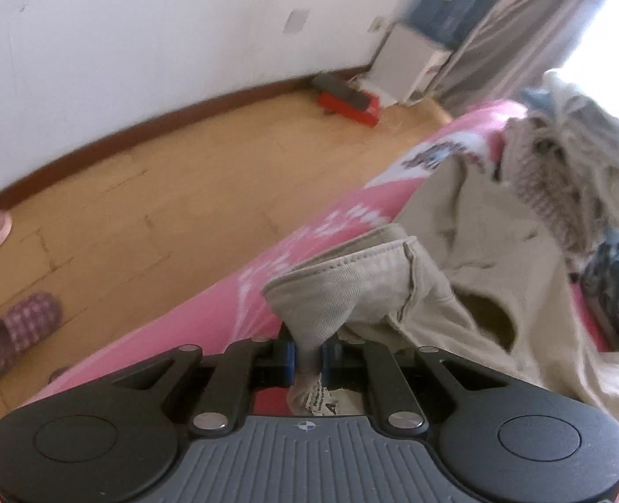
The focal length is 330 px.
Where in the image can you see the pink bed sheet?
[227, 305]

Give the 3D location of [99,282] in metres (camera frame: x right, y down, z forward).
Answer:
(-0.435, 0.064, 0.589)

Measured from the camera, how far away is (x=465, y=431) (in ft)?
0.179

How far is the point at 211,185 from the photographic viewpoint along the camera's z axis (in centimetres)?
81.2

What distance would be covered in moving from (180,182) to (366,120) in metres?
0.744

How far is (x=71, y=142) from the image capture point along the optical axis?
0.623 metres

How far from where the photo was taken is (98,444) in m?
0.046

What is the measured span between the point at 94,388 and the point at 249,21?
0.951 meters

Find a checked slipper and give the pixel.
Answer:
(20, 333)

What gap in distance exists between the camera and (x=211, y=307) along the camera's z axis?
212mm

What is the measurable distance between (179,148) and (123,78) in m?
0.267

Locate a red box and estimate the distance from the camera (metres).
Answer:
[355,112], 1.157 metres

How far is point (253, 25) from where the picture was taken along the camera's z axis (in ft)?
2.498

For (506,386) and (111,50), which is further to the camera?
(111,50)

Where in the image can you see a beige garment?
(460, 258)

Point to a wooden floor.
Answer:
[152, 196]

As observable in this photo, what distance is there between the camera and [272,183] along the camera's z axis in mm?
884

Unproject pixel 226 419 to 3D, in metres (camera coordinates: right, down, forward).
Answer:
(-0.017, 0.035, 0.061)

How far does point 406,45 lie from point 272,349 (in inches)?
59.85

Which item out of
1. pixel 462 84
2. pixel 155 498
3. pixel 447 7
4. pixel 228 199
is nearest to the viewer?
pixel 155 498

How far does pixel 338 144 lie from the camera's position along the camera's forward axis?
3.530ft
